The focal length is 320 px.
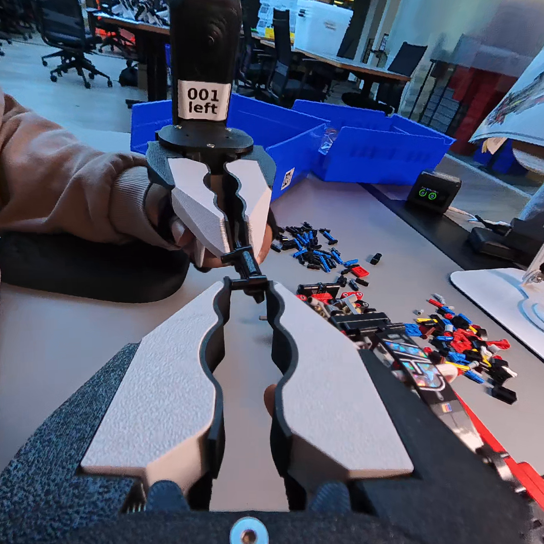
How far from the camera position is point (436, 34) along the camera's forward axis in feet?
16.559

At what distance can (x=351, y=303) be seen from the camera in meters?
0.303

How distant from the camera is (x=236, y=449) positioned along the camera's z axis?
0.667ft

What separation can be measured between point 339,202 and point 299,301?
52.7cm

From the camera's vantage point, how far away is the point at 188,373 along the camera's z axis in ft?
0.264

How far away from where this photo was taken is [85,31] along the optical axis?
12.043 ft

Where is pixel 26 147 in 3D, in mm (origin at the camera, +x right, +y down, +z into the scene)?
(-223, -109, 296)

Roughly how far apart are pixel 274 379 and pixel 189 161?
0.176 meters

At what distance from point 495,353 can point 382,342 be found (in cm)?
20.4

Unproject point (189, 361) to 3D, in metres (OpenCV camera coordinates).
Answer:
(-0.023, 0.025, 0.085)

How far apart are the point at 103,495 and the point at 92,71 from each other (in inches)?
197.72

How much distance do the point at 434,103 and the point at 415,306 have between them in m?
5.936

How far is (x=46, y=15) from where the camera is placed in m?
3.524

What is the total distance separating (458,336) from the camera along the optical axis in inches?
13.51

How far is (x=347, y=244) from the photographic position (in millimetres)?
484

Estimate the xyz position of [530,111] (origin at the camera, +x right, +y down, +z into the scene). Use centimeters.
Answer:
(28.7, -17.2, 41.0)

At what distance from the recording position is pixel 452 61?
4868mm
